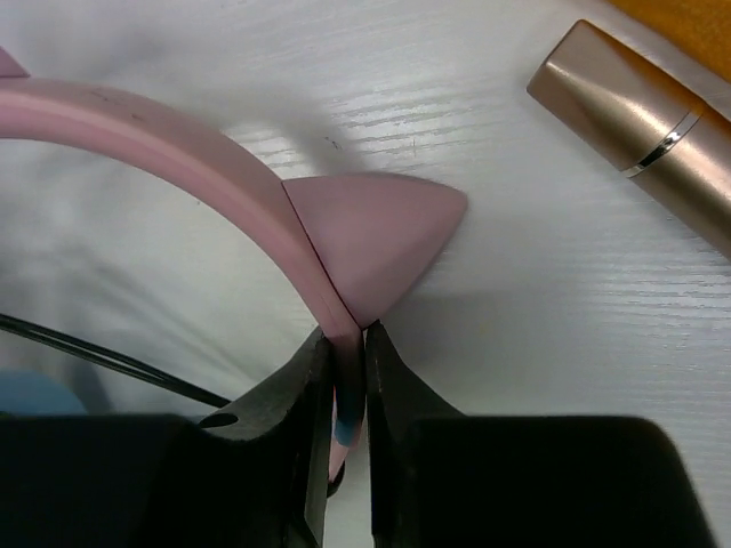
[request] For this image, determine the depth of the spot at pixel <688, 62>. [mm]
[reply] It's about 107 mm away.
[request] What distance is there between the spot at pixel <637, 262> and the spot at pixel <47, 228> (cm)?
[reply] Looks like 23 cm.
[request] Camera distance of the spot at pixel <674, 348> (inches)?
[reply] The spot at pixel <674, 348> sits about 5 in away.
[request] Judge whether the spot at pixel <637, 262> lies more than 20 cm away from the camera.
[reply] no
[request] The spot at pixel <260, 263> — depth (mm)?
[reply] The spot at pixel <260, 263> sits about 165 mm away.
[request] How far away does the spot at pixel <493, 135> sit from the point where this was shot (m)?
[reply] The depth is 0.13 m.
